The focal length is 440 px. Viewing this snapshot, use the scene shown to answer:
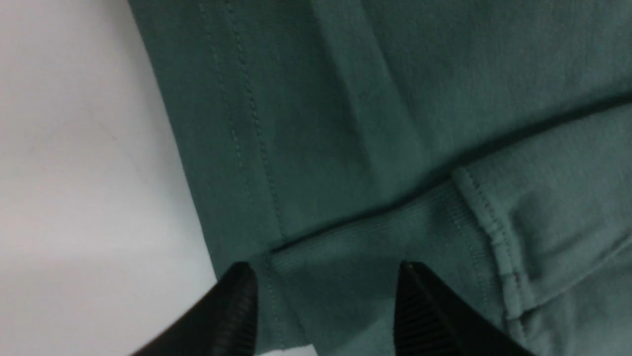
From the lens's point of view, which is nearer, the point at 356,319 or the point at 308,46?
the point at 308,46

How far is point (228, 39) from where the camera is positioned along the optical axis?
0.382 feet

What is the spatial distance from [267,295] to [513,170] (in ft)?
0.277

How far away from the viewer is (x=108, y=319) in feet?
0.476

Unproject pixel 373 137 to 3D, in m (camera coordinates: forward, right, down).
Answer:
(0.129, 0.016, -0.013)

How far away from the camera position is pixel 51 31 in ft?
0.350

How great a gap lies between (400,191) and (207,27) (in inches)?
2.80

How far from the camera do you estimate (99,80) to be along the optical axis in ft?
0.363

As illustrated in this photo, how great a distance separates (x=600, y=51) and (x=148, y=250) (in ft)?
0.459

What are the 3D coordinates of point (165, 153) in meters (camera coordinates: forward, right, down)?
(0.119, -0.041, -0.008)

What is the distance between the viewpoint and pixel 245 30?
0.382ft

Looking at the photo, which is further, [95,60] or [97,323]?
[97,323]

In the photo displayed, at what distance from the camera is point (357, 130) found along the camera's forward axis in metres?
0.128

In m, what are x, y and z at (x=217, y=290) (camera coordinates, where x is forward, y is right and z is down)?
(0.097, -0.022, 0.023)

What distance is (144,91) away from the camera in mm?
111

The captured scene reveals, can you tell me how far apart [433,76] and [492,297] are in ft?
0.230

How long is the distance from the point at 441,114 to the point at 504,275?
0.054 m

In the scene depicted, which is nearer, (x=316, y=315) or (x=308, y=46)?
(x=308, y=46)

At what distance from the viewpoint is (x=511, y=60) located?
4.84 inches

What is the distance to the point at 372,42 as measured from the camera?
120mm

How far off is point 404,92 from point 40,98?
0.096m
